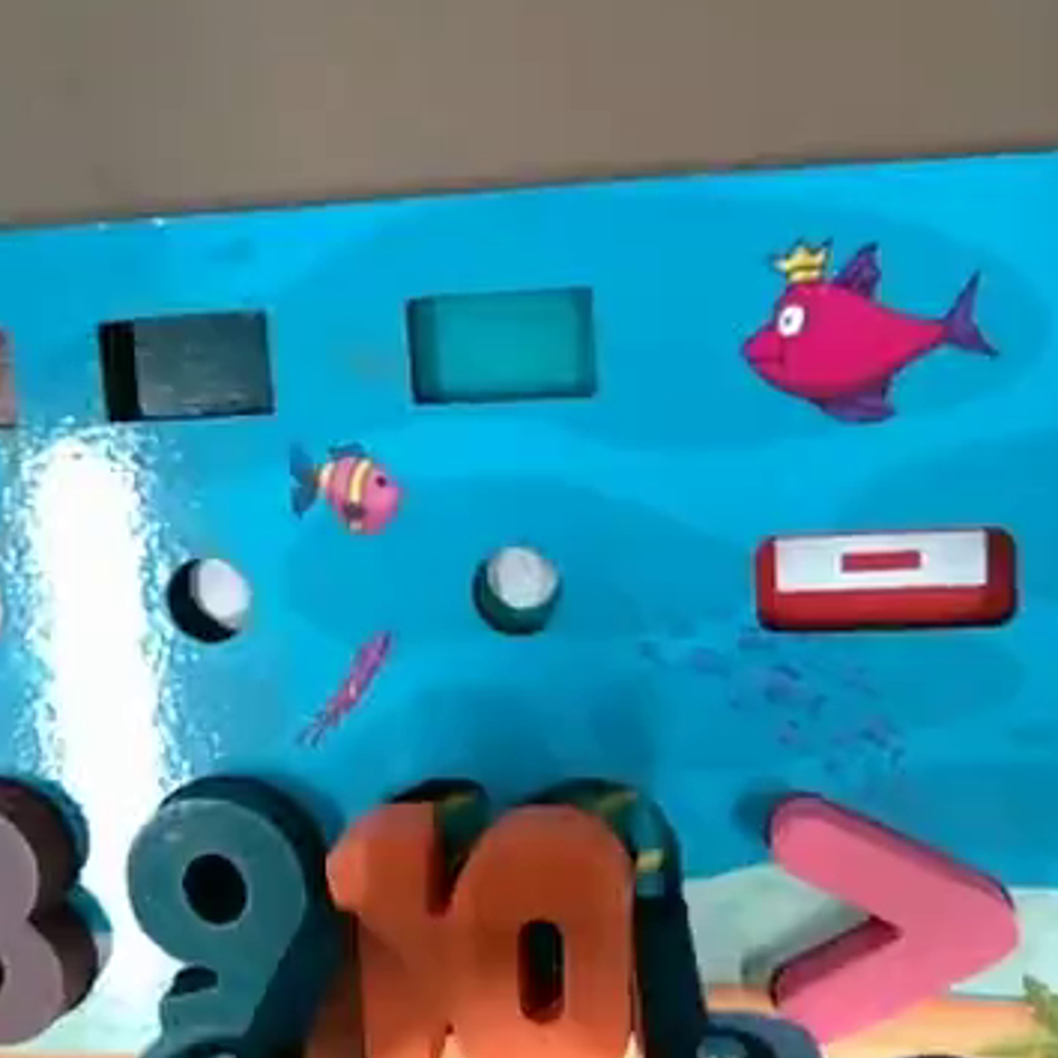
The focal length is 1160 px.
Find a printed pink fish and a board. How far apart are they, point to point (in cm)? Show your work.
Printed pink fish: pixel (348, 479), depth ~ 16.0 cm
Board: pixel (706, 494), depth ~ 15.4 cm
Offset in the image plane ~ 4.9 cm
Depth offset = 16.0 - 15.4 = 0.6 cm
Distance = sqrt(offset in the image plane**2 + depth offset**2) = sqrt(4.9**2 + 0.6**2) = 4.9 cm
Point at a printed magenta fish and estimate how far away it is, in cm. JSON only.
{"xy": [835, 348], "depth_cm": 14.9}
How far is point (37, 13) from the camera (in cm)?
16.2
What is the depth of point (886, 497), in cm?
15.1
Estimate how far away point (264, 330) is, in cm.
16.0
